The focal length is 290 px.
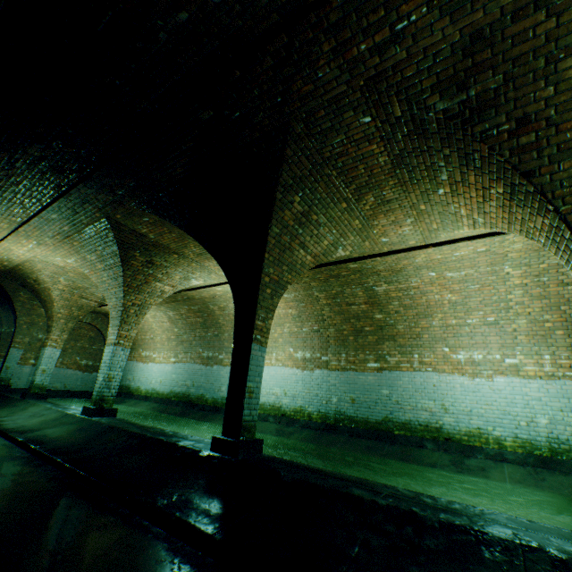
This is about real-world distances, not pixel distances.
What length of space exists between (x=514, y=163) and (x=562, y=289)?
505cm

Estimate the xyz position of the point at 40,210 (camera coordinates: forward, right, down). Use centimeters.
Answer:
(639, -548, -169)

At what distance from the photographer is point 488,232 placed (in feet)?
18.8

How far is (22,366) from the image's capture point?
13.6m

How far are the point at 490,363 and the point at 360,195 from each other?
18.4ft

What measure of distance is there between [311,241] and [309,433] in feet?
20.4

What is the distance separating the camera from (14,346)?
1324 cm

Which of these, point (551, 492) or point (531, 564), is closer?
point (531, 564)

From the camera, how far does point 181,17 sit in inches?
103

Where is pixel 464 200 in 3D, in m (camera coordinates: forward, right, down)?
(4.42, 2.76, -1.32)

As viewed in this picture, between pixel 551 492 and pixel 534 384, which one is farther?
pixel 534 384

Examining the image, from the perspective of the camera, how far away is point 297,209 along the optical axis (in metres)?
5.04

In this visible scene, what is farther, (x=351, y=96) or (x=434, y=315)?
(x=434, y=315)

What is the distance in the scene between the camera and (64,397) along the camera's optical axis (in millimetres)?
15031

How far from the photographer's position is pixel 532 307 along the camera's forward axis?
6.76 meters

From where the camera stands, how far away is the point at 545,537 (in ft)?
8.62

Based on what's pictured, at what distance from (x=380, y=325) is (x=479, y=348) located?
8.35 ft

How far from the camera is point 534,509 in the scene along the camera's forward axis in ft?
16.1

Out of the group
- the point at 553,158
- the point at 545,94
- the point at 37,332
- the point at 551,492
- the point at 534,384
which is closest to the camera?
the point at 545,94

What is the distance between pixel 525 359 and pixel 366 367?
3851mm

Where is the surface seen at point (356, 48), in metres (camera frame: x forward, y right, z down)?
(2.81, 0.69, -2.33)

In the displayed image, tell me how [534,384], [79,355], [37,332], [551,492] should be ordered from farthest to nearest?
1. [79,355]
2. [37,332]
3. [534,384]
4. [551,492]

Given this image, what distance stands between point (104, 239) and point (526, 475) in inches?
428
